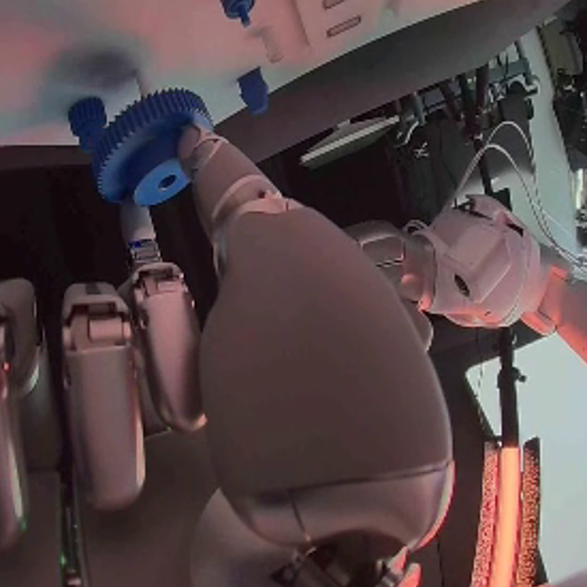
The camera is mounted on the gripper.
Out of the surface at [186, 62] and the surface at [154, 20], closest to the camera is the surface at [154, 20].
The estimated depth of the gear near [152, 141] from the camera is 10.4 centimetres.
The distance between the lens and the surface at [242, 73] is 17.9 centimetres.
The depth of the surface at [133, 18] is 8.0 centimetres.
The distance from the camera to the surface at [265, 77] is 20.1 centimetres.
The surface at [195, 48] is at a depth of 12.4 centimetres.
